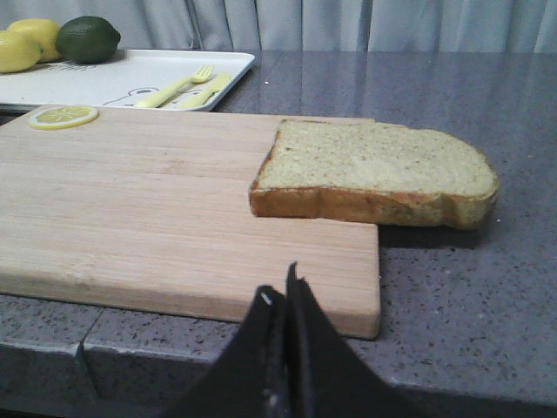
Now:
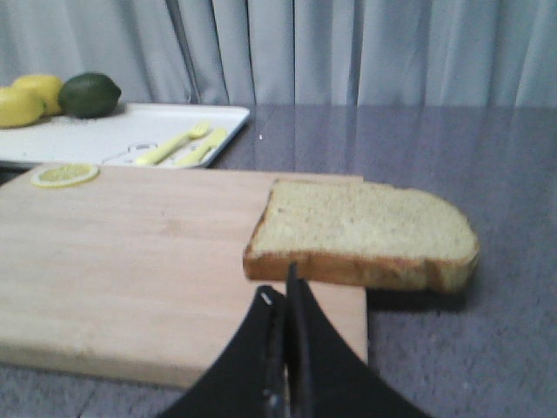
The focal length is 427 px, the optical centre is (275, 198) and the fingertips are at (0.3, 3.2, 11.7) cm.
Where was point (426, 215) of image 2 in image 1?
[442, 153]
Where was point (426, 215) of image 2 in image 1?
[442, 153]
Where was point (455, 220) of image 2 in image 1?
[473, 159]
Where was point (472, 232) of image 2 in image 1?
[490, 170]
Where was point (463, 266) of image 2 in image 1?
[481, 202]
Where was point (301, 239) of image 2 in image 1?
[310, 176]
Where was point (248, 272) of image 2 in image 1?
[255, 208]
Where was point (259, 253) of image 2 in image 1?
[266, 189]
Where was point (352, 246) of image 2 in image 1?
[365, 183]
